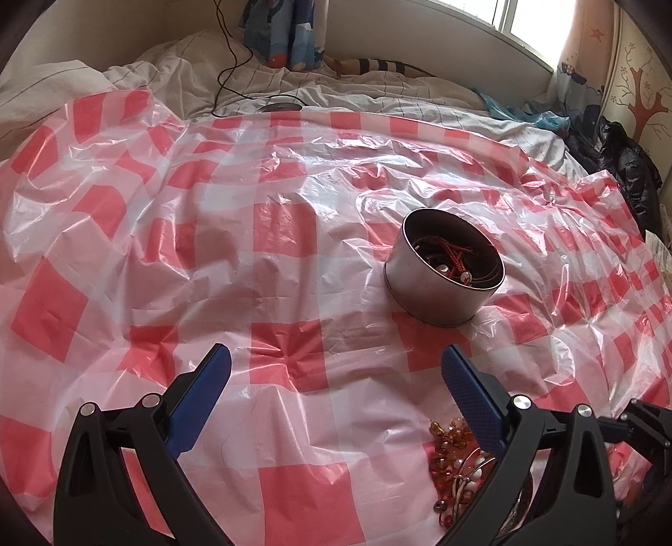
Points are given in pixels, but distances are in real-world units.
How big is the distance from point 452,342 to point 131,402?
0.772 feet

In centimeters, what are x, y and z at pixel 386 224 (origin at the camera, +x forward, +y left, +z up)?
(27.1, -5.4, 5.2)

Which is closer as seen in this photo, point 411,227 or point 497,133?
point 411,227

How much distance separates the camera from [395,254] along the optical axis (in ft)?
0.679

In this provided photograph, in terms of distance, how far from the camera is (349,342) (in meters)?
0.182

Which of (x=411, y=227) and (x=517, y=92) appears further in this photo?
(x=517, y=92)

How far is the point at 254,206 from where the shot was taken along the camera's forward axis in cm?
22.3

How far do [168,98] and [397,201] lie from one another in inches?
20.74

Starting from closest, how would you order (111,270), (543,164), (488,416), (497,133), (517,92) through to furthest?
(488,416) → (111,270) → (543,164) → (497,133) → (517,92)

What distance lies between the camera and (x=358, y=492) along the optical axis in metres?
0.108

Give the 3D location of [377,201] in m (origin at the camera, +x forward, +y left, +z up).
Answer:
(0.292, -0.048, 0.082)

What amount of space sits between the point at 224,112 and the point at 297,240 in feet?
1.512

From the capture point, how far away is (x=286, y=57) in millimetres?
568

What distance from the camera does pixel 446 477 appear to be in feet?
0.385

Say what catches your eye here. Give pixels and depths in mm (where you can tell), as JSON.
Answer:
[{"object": "black cable", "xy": [234, 58]}, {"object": "tin", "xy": [442, 277], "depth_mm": 168}]

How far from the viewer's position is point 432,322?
196 millimetres

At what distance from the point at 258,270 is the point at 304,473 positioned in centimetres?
14.4

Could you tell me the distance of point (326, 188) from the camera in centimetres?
26.8
